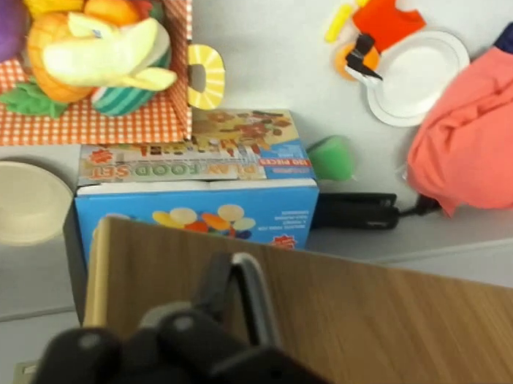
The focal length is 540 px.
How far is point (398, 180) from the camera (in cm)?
89.6
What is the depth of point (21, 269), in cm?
85.6
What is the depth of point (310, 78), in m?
0.739
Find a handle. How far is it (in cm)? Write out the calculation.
Position in the image: (203, 55)
Endpoints: (206, 46), (206, 109)
Span in pixels = 109 - 46 = 63 px
Real span ≈ 7.3 cm
Depth = focal length * real span / span in pixels = 540 * 7.3 / 63 = 62.6 cm
